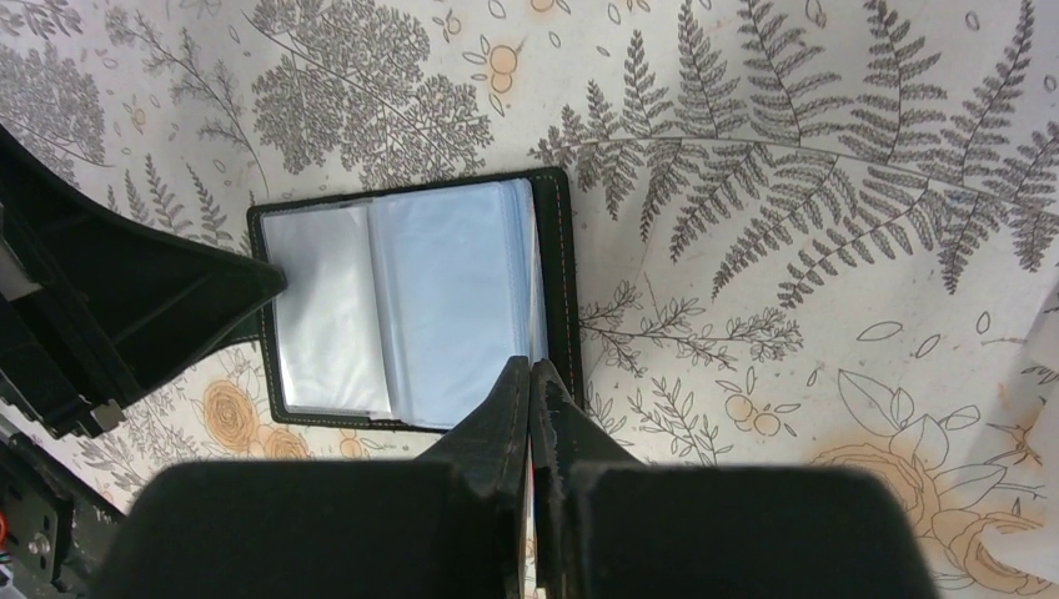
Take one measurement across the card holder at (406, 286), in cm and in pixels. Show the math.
Actual size ≈ 9.7 cm
Opposite edges: (404, 189), (435, 429)
Size in the image = sqrt((435 - 404)^2 + (429 - 189)^2) = 242 px
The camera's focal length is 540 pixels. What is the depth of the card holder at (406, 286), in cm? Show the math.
Depth = focal length * actual size / size in the image = 540 * 9.7 / 242 = 21.6 cm
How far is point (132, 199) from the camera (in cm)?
28.2
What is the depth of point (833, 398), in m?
0.174
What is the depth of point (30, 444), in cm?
36.4
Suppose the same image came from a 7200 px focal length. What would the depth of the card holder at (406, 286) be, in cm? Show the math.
Depth = focal length * actual size / size in the image = 7200 * 9.7 / 242 = 288.6 cm
